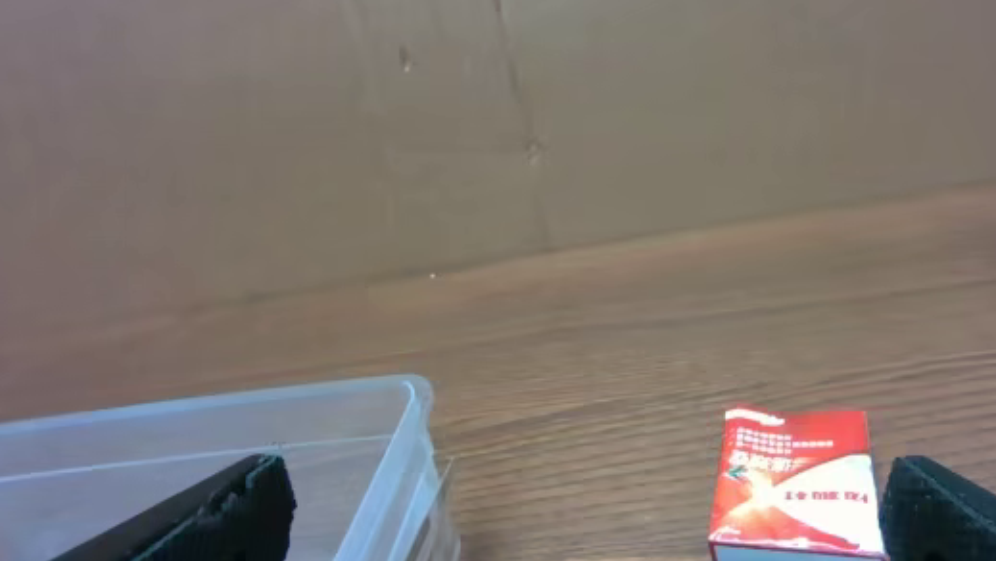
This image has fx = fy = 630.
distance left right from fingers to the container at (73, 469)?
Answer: It's 281mm to the left.
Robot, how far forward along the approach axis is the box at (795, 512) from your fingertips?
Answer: It's 132mm.
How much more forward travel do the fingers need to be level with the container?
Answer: I'd say 189mm.
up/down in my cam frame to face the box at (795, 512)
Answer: Shift down, then it points at the box at (795, 512).
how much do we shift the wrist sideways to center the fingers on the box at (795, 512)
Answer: Probably 95mm to the right.
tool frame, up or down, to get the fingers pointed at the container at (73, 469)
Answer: In the tool frame, pointing straight at the container at (73, 469) requires the gripper to move down.
